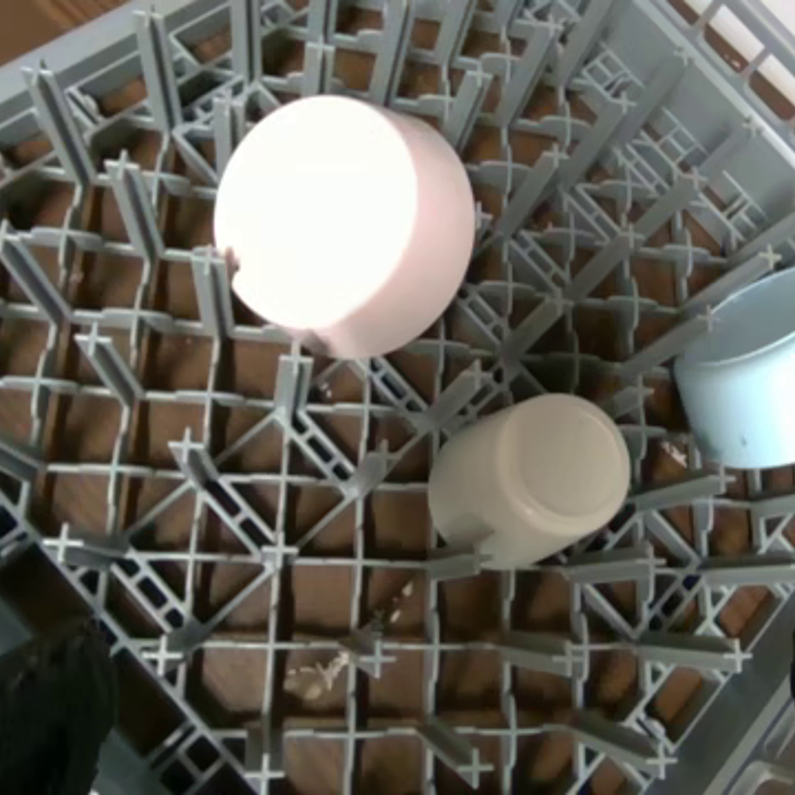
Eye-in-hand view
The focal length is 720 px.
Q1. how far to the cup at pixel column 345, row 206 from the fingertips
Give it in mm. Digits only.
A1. 227

